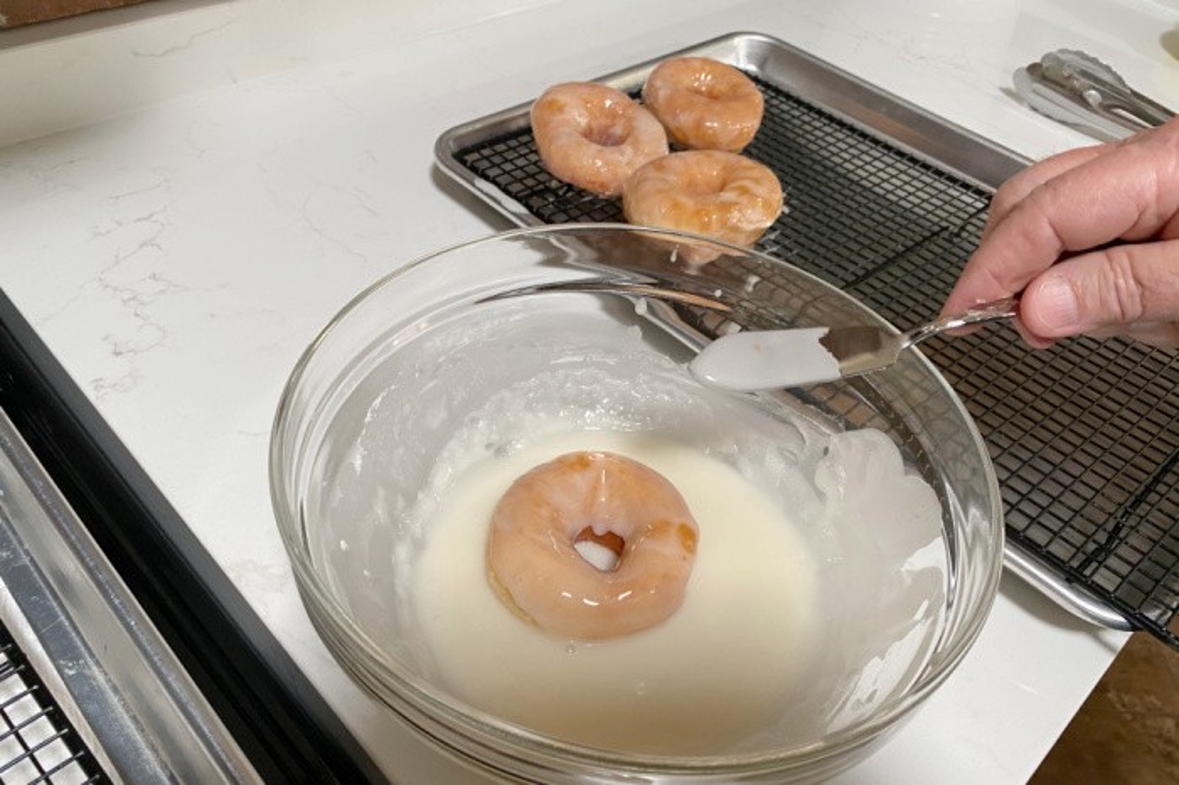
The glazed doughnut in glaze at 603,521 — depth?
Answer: Roughly 65.8 centimeters
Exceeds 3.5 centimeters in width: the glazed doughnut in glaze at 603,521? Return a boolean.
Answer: True
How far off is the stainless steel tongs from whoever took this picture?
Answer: Roughly 110.2 centimeters
